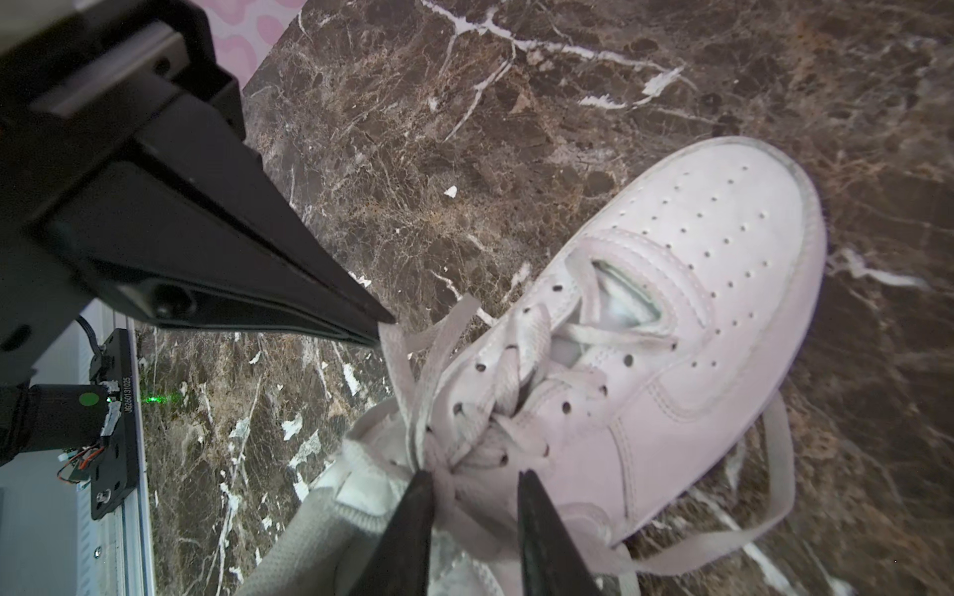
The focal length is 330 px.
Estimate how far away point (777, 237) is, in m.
0.114
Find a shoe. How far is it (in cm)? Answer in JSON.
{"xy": [621, 377], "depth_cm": 11.1}
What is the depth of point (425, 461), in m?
0.096
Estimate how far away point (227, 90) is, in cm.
11.6
